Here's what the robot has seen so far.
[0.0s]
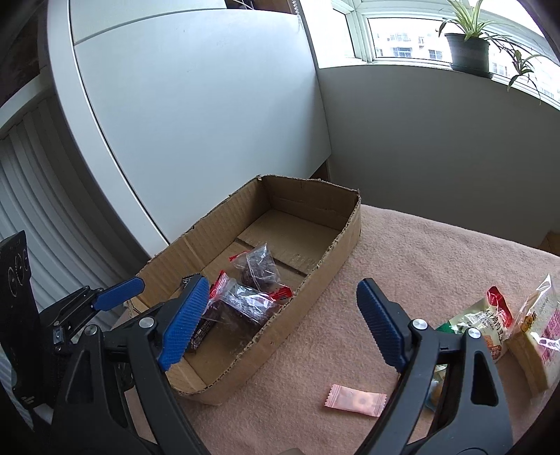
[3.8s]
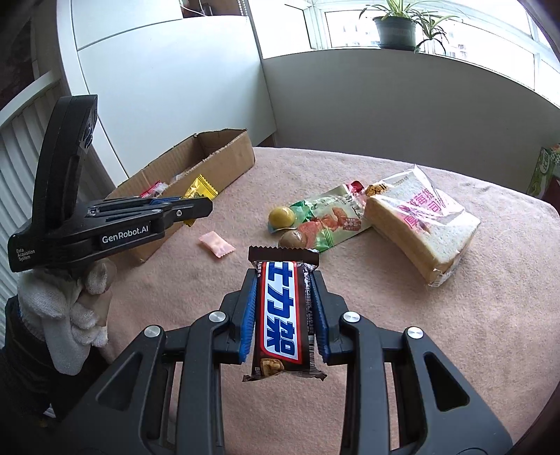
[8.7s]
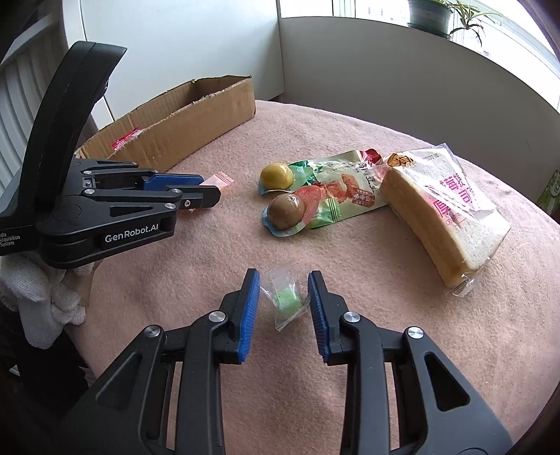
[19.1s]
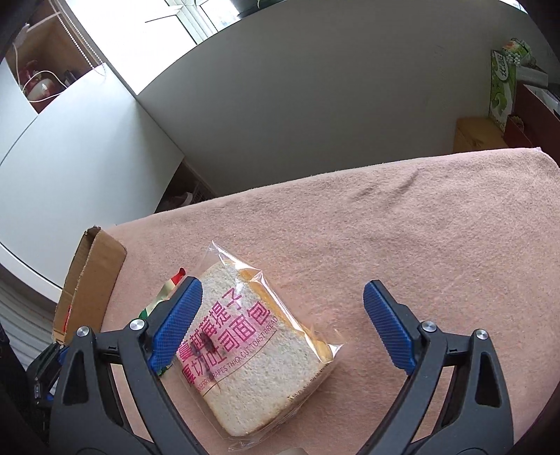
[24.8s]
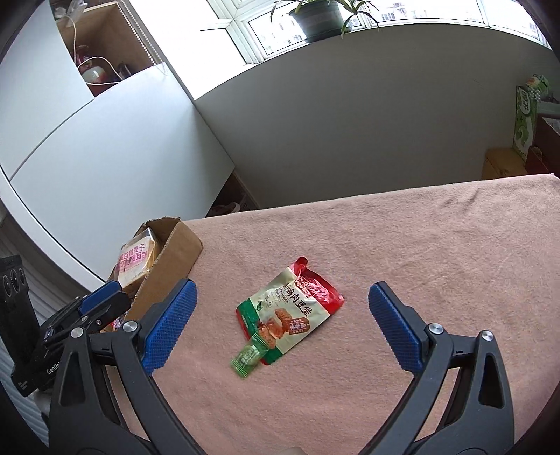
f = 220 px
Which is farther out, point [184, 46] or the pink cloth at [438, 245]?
point [184, 46]
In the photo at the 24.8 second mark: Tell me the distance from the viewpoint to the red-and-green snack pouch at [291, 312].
18.6 centimetres
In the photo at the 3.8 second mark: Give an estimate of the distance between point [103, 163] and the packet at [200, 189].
32.0 centimetres
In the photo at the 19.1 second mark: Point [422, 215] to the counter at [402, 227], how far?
1.9 centimetres
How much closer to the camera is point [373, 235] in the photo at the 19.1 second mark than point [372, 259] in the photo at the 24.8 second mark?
5.7 centimetres
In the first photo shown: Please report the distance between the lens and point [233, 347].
18.0 centimetres
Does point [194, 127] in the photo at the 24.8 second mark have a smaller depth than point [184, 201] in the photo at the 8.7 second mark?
nope
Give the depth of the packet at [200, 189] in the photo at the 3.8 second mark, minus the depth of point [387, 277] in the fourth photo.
7.3 centimetres
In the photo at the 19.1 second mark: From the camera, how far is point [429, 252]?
11.4 centimetres
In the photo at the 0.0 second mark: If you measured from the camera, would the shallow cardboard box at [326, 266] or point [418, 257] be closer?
the shallow cardboard box at [326, 266]
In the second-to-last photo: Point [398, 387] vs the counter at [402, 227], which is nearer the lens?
point [398, 387]
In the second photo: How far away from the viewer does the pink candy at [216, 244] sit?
23.2 centimetres
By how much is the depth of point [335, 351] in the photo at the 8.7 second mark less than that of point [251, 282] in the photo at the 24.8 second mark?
18.1 centimetres
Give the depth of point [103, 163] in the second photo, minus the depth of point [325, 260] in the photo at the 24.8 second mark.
9.5 centimetres
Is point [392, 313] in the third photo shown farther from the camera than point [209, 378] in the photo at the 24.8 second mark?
nope
